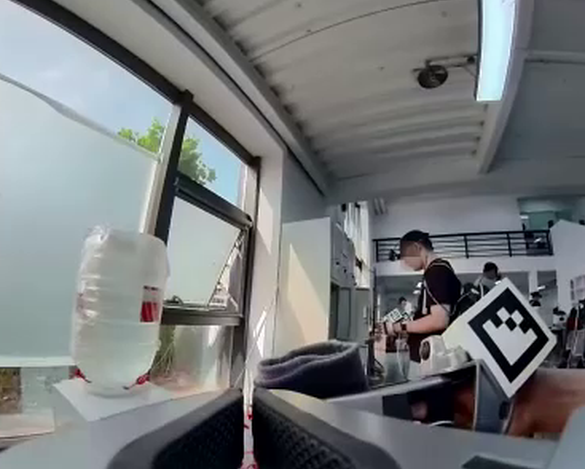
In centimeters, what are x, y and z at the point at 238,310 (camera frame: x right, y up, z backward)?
(-43.1, -61.6, -185.9)

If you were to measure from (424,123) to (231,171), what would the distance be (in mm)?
1904

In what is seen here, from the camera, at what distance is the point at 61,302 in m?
0.747

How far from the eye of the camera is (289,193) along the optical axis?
2.272 m

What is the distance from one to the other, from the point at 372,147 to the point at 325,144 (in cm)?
50.9

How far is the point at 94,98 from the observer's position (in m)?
0.996

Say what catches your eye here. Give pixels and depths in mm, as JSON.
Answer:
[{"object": "bottle", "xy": [120, 308], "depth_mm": 494}]

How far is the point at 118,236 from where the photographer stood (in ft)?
1.773

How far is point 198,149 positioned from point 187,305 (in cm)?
119.5

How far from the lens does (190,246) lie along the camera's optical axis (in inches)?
60.92

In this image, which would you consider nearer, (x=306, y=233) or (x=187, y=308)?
(x=187, y=308)

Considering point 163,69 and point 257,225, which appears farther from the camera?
point 257,225

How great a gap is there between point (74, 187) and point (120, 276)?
77.6cm

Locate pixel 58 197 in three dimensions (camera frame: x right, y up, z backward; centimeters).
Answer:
(-105.2, 21.7, -80.1)

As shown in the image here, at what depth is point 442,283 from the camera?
124.5 cm

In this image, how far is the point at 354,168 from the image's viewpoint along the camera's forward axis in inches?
120.02

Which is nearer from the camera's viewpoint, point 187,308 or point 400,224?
point 187,308

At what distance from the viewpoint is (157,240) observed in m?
0.640
